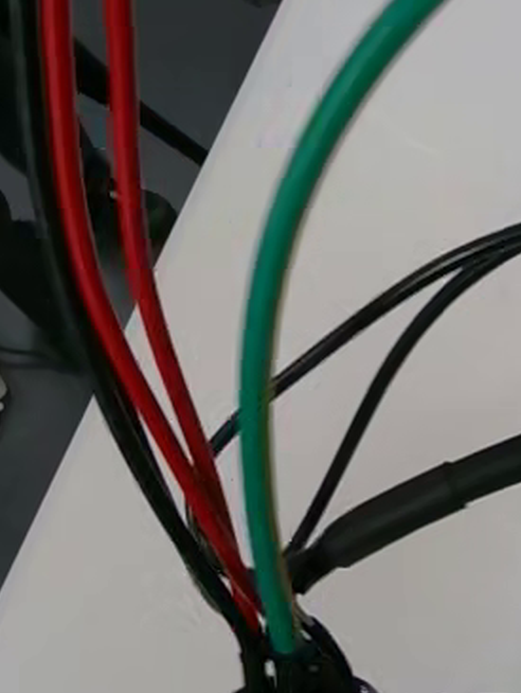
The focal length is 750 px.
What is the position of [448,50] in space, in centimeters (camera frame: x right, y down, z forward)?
(11.4, -18.0, 45.7)

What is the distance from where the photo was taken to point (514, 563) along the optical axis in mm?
299

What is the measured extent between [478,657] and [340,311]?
181mm

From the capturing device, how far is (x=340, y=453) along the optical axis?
341 millimetres

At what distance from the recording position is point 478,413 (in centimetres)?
33.7

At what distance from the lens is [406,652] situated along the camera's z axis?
11.63 inches

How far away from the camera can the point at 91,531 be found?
37.1 centimetres

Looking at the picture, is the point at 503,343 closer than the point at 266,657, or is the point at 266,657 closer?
the point at 266,657

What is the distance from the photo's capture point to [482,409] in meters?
0.337

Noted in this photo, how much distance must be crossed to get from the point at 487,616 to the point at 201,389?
181 mm

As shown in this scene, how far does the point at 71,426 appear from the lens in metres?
1.307

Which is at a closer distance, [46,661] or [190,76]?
[46,661]

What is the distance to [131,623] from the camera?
1.116 feet

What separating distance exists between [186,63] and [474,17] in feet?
4.123

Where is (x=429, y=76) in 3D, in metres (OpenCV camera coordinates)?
(0.102, -0.162, 0.452)

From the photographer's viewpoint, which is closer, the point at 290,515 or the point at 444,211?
the point at 290,515

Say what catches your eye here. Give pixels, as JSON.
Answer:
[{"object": "wire harness", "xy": [277, 637]}]

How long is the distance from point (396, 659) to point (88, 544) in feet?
0.531
